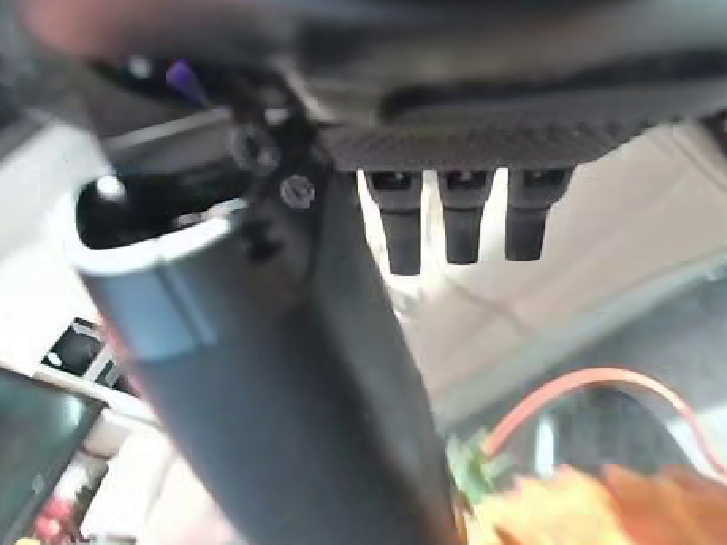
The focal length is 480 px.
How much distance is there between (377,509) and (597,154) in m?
0.066

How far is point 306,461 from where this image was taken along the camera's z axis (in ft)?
0.221

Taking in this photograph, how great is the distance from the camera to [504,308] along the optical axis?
61.9 centimetres

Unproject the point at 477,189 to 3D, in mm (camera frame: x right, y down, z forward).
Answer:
(32, -23, 132)

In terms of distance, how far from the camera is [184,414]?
0.063 meters

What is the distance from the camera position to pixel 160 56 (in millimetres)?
51

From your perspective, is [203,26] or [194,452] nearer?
[203,26]

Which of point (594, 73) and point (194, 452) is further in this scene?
point (194, 452)

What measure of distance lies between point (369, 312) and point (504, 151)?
30mm

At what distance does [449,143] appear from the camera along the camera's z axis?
0.206ft

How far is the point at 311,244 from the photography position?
60 millimetres

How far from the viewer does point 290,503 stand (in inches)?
2.79

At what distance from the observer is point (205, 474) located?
2.76 inches

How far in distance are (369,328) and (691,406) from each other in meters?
0.245

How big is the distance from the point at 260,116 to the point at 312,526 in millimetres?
60

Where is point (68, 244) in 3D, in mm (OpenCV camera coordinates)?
(-31, -3, 55)

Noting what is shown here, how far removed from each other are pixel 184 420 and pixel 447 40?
0.054 meters

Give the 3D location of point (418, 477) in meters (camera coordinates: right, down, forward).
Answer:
(0.010, 0.037, 0.082)

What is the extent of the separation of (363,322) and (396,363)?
0.042 feet

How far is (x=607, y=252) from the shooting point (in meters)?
0.540

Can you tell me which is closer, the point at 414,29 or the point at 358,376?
the point at 414,29
